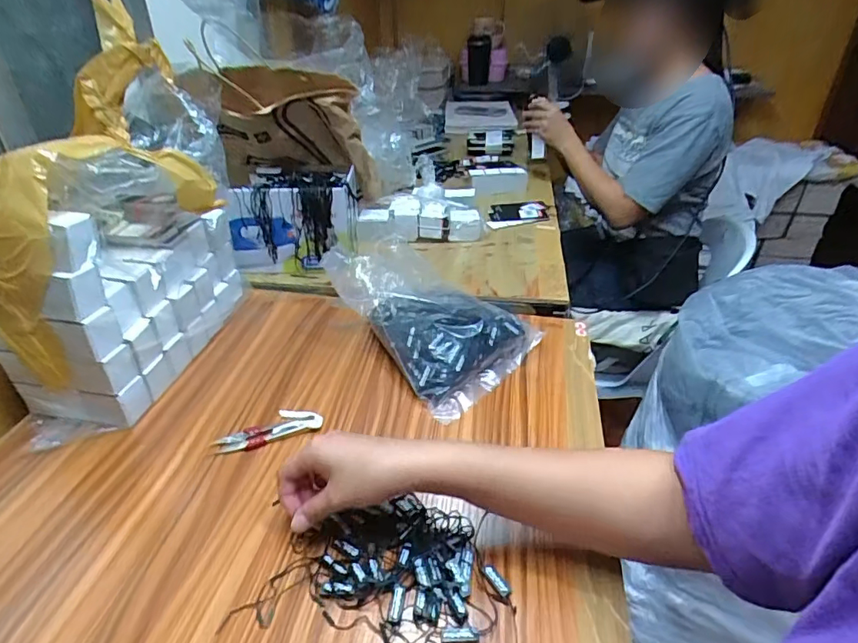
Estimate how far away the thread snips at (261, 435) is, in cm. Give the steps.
Edge pixels: (213, 446), (320, 414)
Actual size ≈ 11.6 cm
Apparent size = sqrt((320 - 213)^2 + (446 - 414)^2) = 112 px
Focal length ≈ 520 px
Distance from the camera = focal length * actual size / apparent size = 520 * 11.6 / 112 = 53.9 cm
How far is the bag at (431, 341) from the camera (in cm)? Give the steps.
Edge pixels: (335, 247), (468, 410)
Actual size ≈ 27.5 cm
Apparent size = sqrt((468 - 335)^2 + (410 - 247)^2) = 210 px
Distance from the camera = focal length * actual size / apparent size = 520 * 27.5 / 210 = 68.1 cm
